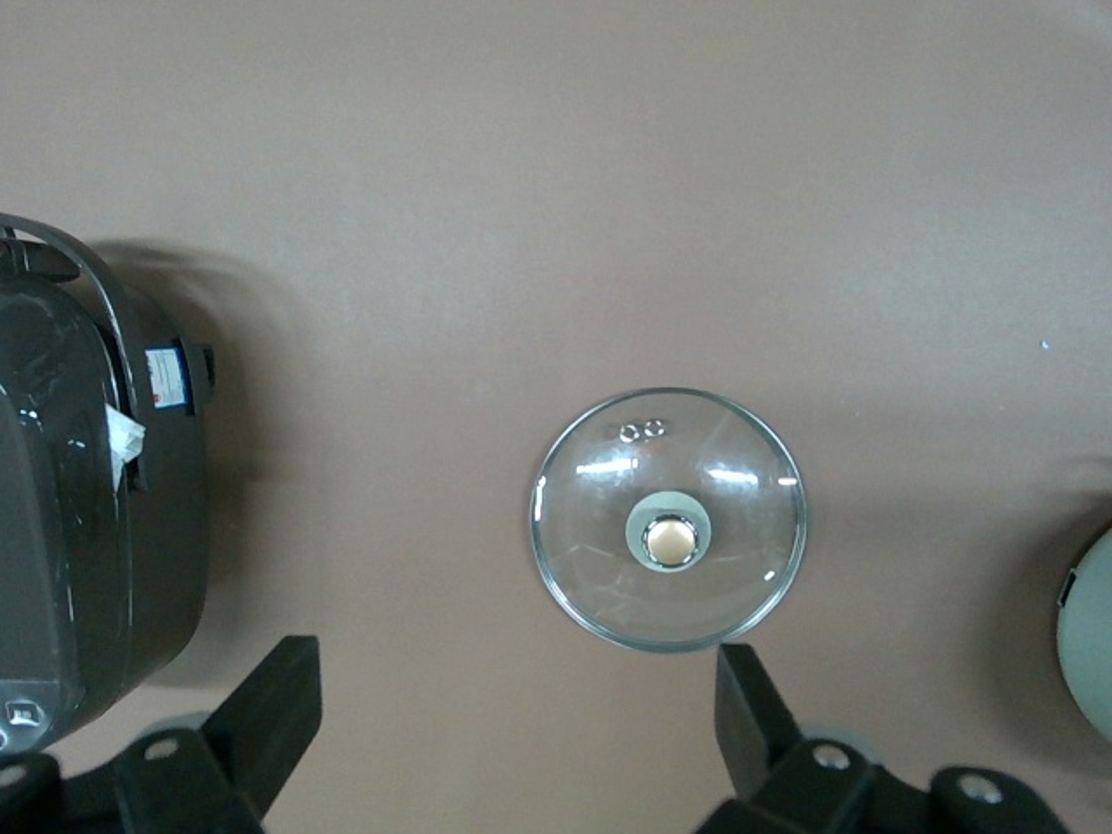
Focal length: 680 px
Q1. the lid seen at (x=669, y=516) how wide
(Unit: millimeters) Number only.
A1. 240

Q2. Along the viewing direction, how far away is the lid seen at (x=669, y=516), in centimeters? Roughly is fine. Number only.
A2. 55

